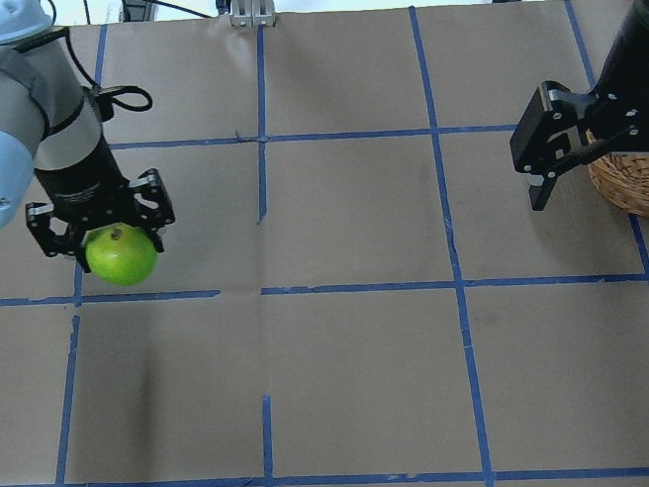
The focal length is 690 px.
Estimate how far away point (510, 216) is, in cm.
90.8
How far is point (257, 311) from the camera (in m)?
0.87
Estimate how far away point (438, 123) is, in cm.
97.8
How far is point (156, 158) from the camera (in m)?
0.98
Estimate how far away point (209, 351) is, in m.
0.85
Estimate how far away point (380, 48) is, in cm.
103.8
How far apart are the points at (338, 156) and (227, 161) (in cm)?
15.6
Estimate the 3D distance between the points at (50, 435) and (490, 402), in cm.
52.0
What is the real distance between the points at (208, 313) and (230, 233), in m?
0.12
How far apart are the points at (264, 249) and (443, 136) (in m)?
0.30
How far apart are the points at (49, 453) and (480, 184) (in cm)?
65.4
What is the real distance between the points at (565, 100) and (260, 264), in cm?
50.4
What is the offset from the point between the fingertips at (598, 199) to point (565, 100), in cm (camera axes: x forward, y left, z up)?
-8.3, 6.2, 5.1
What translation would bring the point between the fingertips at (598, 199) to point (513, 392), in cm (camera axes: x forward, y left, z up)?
28.9, -4.7, -18.3
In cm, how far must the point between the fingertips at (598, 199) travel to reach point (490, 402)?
34.7
